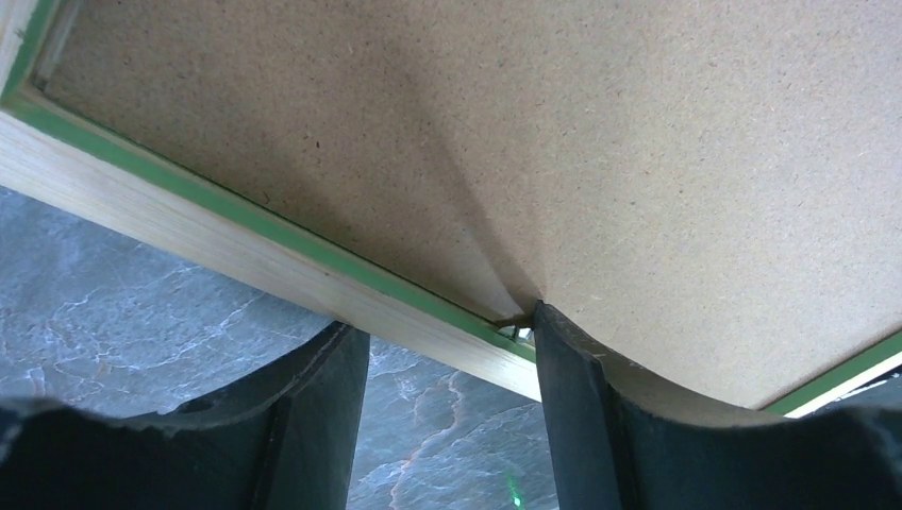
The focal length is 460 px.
tool tip to the hardboard near (621, 159) (cm) = 6.9
